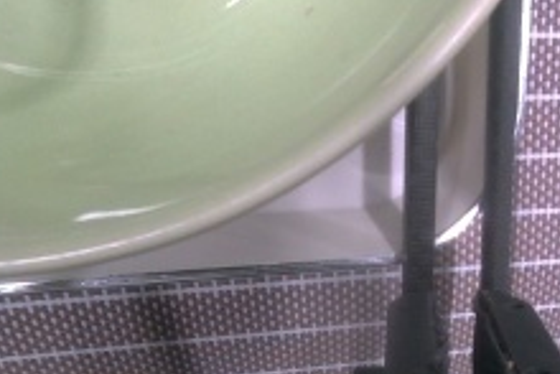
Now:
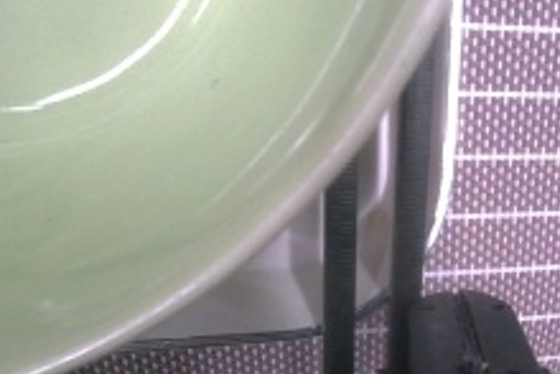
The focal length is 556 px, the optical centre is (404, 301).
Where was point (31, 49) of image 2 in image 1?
out of view
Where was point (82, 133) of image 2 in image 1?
[187, 64]
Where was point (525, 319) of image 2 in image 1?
out of view
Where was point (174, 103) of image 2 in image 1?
[272, 30]
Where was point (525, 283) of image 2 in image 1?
out of view
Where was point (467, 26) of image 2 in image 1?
out of view
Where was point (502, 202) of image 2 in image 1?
out of view
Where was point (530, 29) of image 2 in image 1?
out of view
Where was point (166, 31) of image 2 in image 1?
out of view
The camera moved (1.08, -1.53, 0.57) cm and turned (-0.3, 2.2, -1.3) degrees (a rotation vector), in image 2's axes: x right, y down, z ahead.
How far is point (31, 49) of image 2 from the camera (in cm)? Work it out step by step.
In image 1: out of view, so can't triangulate
Depth ≈ 8.4 cm
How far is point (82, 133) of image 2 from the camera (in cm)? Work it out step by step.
In image 1: (187, 64)
Lens distortion: small
Without the rotation = (187, 64) rotated by (0.3, -2.2, 1.3) degrees = (167, 52)
Shift in x = 167 − 82 = 85 px
Pixels from centre = 167 − 404 = -237 px
Depth = (focal length × move right − pixels from centre × move ahead) ÷ shift = (556 × 1.08 − (-237) × 0.57) ÷ 85 = (600.48 − (-135.09)) ÷ 85 = 735.57 ÷ 85 = 8.7 cm
